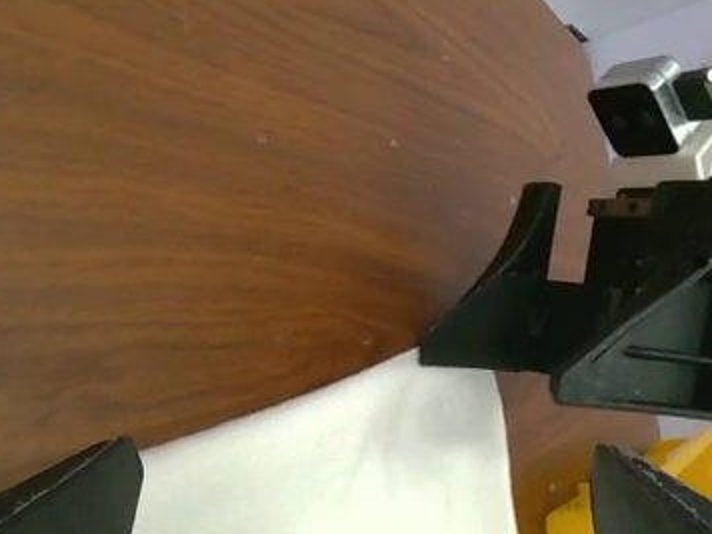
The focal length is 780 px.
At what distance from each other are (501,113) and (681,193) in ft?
0.760

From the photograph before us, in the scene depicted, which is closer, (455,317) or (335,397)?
(335,397)

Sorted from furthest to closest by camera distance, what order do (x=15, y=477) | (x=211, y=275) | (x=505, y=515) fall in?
1. (x=505, y=515)
2. (x=211, y=275)
3. (x=15, y=477)

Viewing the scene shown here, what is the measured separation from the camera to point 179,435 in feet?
0.760

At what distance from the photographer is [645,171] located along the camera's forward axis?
38.5 cm

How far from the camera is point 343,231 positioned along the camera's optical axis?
13.32 inches

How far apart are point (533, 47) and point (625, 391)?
0.451 m

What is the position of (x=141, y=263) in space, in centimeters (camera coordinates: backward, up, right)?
(-23.6, 0.1, -6.3)

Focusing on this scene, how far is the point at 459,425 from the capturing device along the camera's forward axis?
0.385m

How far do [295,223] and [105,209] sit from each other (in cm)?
9.3

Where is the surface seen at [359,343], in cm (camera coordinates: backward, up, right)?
(-32.9, -3.2, 0.2)

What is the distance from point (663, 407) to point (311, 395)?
0.462 ft

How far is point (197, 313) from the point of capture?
0.824ft

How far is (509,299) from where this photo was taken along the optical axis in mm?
389

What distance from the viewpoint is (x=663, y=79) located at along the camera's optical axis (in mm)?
356

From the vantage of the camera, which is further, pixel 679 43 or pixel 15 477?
pixel 679 43

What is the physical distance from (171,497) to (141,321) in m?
0.052

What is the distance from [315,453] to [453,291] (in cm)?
16.5

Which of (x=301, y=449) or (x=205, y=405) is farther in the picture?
(x=301, y=449)

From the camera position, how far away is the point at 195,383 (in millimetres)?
242

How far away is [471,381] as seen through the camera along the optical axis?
407mm

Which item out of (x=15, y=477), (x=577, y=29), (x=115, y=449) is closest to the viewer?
(x=115, y=449)

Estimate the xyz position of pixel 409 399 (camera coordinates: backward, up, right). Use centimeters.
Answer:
(-35.0, -6.0, 2.4)
